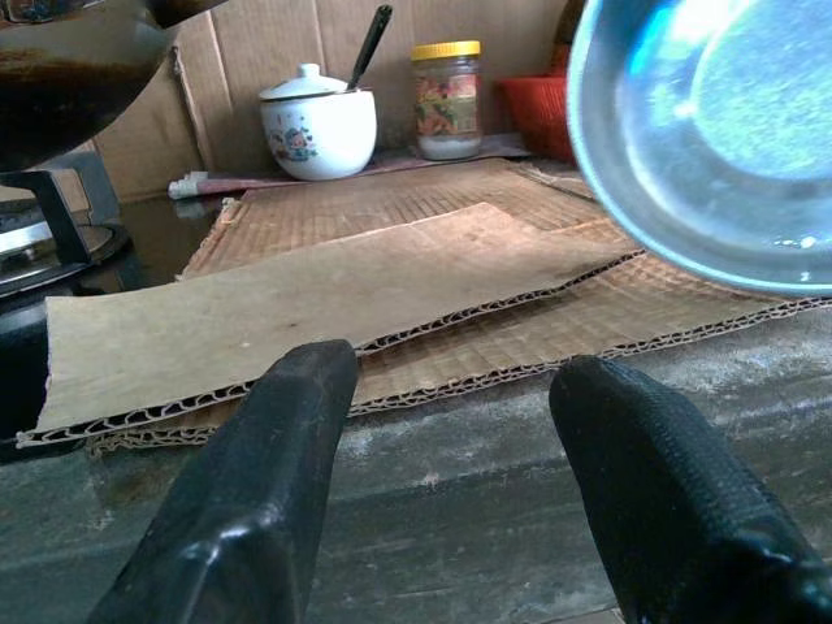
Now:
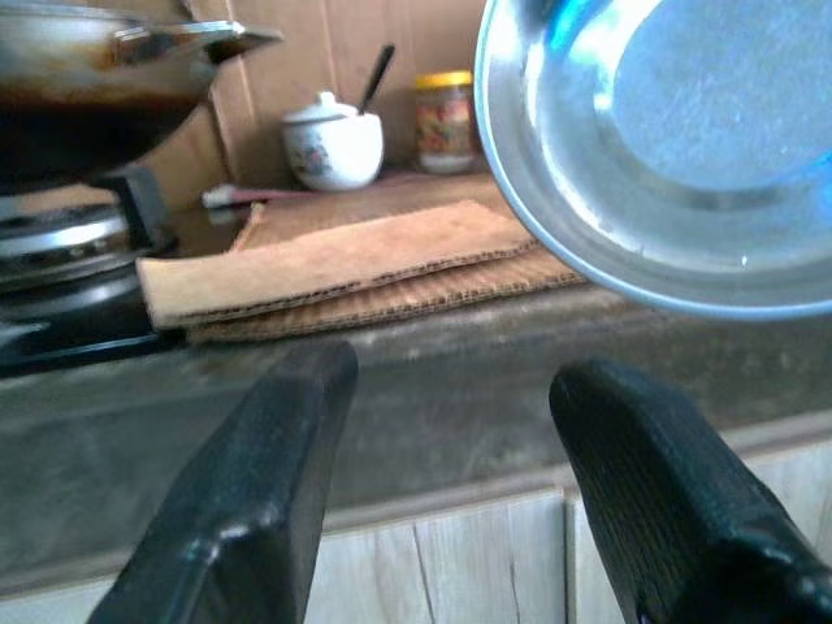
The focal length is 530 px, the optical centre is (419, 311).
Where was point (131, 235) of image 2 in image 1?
[58, 247]
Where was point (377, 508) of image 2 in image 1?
out of view
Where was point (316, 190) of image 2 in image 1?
[299, 179]
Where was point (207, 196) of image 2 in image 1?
[173, 186]
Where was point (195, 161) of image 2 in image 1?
[162, 143]
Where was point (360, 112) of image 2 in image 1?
[350, 87]
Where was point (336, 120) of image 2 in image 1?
[321, 96]
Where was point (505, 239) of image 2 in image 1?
[542, 267]
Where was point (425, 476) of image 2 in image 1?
out of view
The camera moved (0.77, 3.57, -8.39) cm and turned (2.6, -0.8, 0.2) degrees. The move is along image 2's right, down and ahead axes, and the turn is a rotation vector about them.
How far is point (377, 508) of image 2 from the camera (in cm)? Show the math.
Match in image 1: out of view, so can't triangulate
Estimated depth ≈ 26.2 cm
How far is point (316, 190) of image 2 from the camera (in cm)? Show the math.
Match in image 1: (299, 179)
Lens distortion: small
Corrected for the turn = (299, 179) rotated by (-2.6, 0.8, -0.2) degrees = (308, 205)
Shift in y = 205 − 190 = 15 px
Pixels from centre = 205 − 311 = -106 px
Depth = (focal length × move down − pixels from centre × move ahead) / shift = (530 × 3.57 − (-106) × (-8.39)) / 15 = (1892.1 − 889.34) / 15 = 1002.76 / 15 = 66.9 cm
